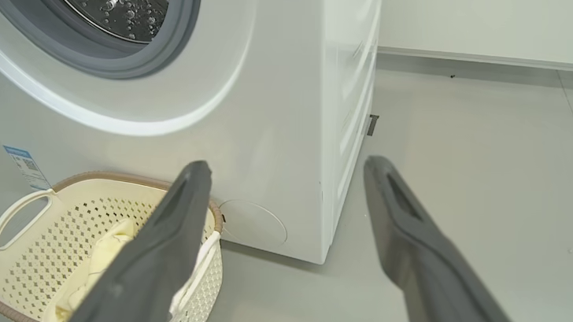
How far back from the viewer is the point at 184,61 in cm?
44.2

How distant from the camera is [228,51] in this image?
1.335ft

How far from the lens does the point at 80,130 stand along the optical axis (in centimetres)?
56.9

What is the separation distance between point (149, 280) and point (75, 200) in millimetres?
608

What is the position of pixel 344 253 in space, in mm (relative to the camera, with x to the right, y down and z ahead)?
(92, 146, 640)

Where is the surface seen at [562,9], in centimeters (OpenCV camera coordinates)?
(61.2, -33.2, 82.4)

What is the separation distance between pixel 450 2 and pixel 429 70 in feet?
0.709

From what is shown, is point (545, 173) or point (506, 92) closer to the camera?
point (545, 173)

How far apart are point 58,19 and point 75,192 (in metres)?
0.256

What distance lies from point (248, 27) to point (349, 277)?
409 mm

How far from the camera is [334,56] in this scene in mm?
390

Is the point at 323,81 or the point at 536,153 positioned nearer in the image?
the point at 323,81

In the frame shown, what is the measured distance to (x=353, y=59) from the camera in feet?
1.628

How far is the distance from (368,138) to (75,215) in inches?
22.46

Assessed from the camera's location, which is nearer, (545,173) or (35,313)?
(35,313)

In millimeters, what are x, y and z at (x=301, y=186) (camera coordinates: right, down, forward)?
(20, 32, 491)

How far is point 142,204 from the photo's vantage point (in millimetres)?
614

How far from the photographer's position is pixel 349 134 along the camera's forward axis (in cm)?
62.0

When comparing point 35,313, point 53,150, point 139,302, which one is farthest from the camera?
point 53,150

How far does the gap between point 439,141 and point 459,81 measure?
0.888 feet

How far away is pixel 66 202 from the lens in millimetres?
599

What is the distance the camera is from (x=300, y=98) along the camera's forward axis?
1.308 feet

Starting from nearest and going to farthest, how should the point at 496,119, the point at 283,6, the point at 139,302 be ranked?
the point at 139,302 < the point at 283,6 < the point at 496,119
